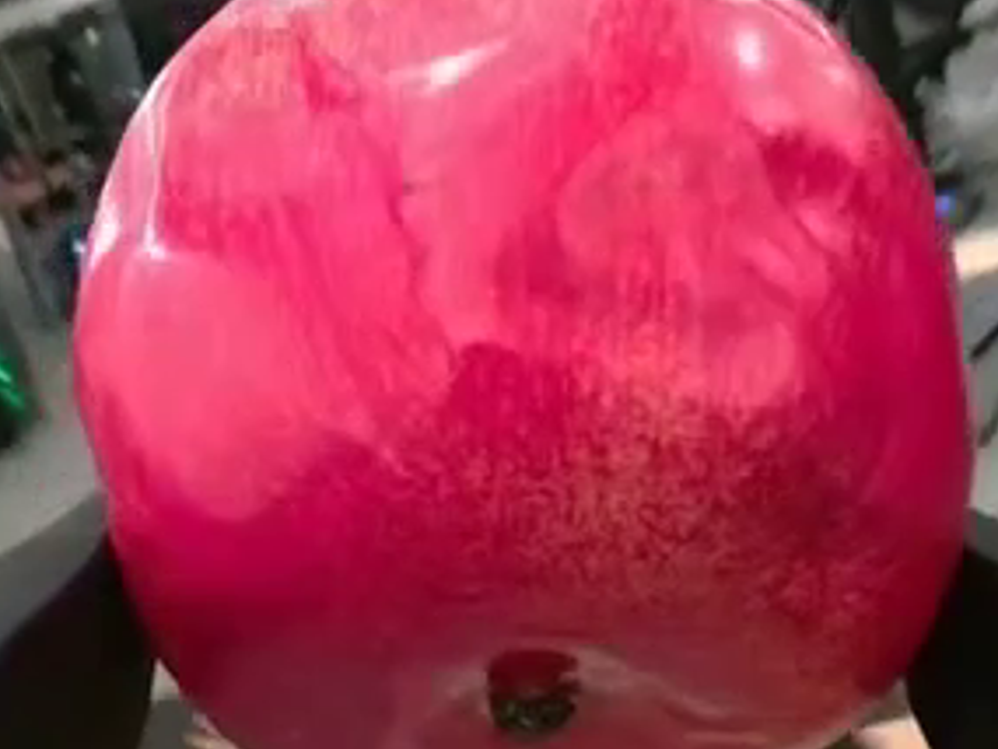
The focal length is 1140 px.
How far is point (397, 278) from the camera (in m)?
0.074
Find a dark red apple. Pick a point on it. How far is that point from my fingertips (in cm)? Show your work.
Where the fingertips would meet: at (516, 558), depth ≈ 11.0 cm
Dark red apple: at (523, 355), depth ≈ 7.3 cm
Ahead = object depth - fingertip depth = 7.3 - 11.0 = -3.7 cm
Right of the fingertips ≈ -0.3 cm
Down from the fingertips ≈ -1.9 cm
Straight-line distance = sqrt(ahead^2 + right^2 + down^2) = sqrt((-3.7)^2 + (-0.3)^2 + (-1.9)^2) = 4.2 cm
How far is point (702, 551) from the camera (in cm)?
7.7
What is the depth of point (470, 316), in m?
0.074
